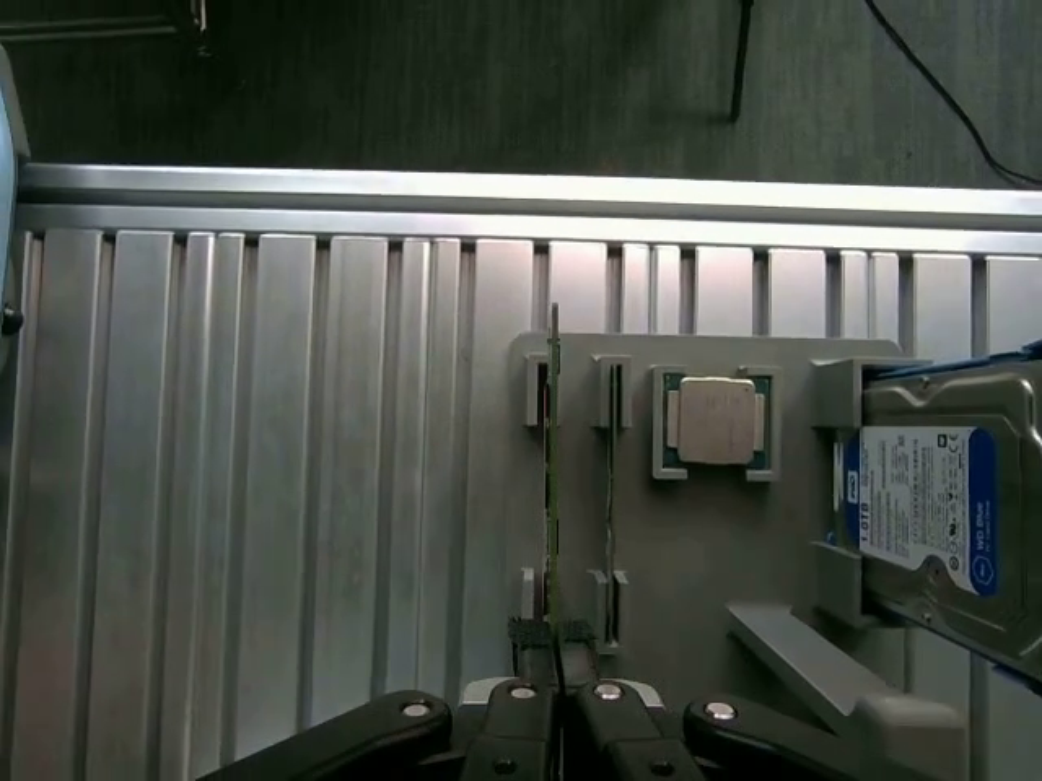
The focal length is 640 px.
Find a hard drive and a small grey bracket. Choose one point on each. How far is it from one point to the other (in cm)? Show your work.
Hard drive: pixel (941, 464), depth ~ 24.5 cm
Small grey bracket: pixel (837, 381), depth ~ 31.6 cm
Difference across the image ~ 3.4 cm
Depth difference = 31.6 - 24.5 = 7.1 cm
Distance = sqrt(difference across the image**2 + depth difference**2) = sqrt(3.4**2 + 7.1**2) = 7.9 cm
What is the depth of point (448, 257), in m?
0.35
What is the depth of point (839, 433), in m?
0.32
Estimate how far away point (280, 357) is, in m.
0.35
